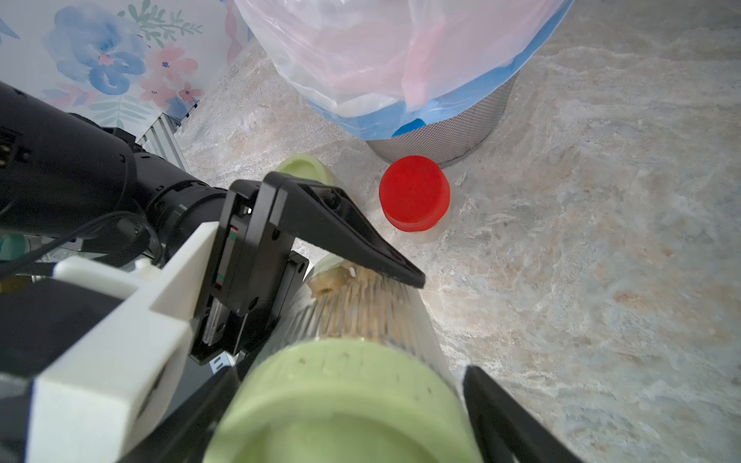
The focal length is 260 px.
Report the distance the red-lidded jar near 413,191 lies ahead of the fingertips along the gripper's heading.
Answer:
184mm.
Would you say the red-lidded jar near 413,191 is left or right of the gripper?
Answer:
Right.
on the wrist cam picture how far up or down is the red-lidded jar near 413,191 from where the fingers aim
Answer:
Up by 6mm.
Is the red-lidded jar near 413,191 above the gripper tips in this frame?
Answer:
Yes.
